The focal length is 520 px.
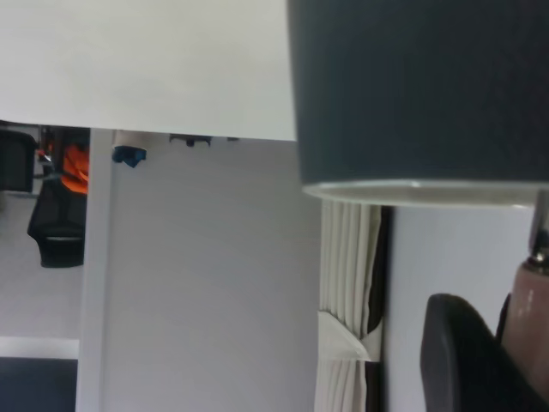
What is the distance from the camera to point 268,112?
49.2cm

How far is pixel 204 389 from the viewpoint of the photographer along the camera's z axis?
1364 mm

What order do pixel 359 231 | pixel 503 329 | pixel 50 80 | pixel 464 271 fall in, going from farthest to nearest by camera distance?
pixel 359 231 → pixel 464 271 → pixel 50 80 → pixel 503 329

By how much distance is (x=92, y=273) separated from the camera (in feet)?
4.289

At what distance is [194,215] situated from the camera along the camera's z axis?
1348 millimetres

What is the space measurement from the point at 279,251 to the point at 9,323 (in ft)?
10.203

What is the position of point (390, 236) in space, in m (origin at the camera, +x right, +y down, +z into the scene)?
(0.248, 0.054, 1.182)

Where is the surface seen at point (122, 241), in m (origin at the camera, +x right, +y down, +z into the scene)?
(-0.394, 0.073, 1.316)

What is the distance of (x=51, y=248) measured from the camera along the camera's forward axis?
146.84 inches

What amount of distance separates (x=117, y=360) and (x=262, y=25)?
1.203m

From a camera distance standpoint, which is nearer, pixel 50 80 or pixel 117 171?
pixel 50 80

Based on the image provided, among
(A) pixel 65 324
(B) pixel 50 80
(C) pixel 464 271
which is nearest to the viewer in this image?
(B) pixel 50 80

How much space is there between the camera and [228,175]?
1.359m

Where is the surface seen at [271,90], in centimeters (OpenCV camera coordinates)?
(-0.7, -9.6, 41.6)

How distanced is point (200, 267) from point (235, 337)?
0.677ft

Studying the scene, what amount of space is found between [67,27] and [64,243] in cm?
370.2

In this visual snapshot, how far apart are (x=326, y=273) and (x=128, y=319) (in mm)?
510

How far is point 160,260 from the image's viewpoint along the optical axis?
1336 millimetres

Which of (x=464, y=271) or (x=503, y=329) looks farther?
(x=464, y=271)

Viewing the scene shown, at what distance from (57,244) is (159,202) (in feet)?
8.933

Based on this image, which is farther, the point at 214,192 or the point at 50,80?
the point at 214,192

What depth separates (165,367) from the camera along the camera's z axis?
52.97 inches

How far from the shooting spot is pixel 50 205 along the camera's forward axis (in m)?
3.727
